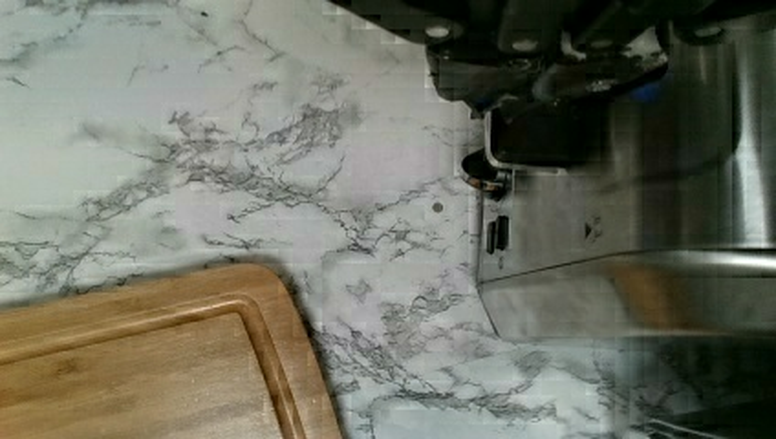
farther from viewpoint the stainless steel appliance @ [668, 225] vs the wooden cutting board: the wooden cutting board
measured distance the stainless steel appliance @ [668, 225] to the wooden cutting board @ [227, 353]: 206 mm
